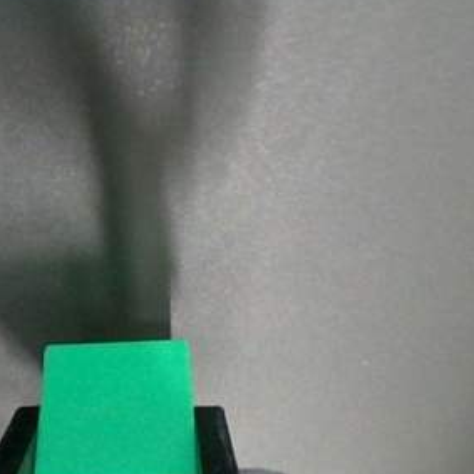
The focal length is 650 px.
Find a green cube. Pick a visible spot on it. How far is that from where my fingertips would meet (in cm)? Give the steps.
Where the fingertips would meet: pixel (121, 472), depth ≈ 16.4 cm
Green cube: pixel (118, 439), depth ≈ 13.6 cm
Forward = object depth − fingertip depth = 13.6 − 16.4 = -2.8 cm
Right of the fingertips ≈ 0.1 cm
Down from the fingertips ≈ -1.7 cm
Straight-line distance = √(forward² + right² + down²) = √((-2.8)² + 0.1² + (-1.7)²) = 3.3 cm
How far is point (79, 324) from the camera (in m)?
0.168
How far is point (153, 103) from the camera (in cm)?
12.7
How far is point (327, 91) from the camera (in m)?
0.131
